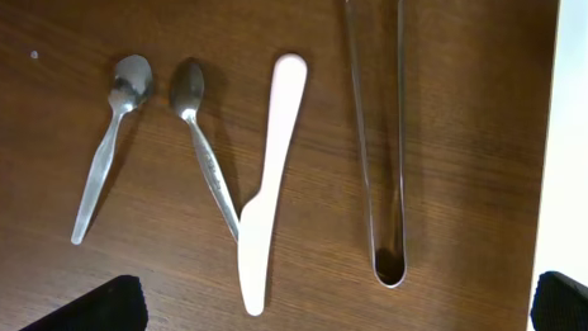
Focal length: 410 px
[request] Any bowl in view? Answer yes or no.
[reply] No
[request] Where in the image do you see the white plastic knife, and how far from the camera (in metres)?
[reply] (269,180), 0.277 m
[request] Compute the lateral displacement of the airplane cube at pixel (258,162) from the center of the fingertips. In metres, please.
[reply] Not in view
